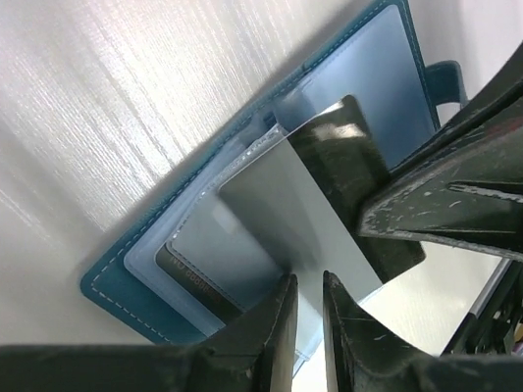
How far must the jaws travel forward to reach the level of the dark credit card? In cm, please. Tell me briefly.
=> About 2.3 centimetres, forward only.
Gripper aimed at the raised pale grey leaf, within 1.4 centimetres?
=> No.
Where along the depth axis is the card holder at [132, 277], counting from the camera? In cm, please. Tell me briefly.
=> Somewhere near 11.0 centimetres.
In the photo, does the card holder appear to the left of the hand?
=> Yes.
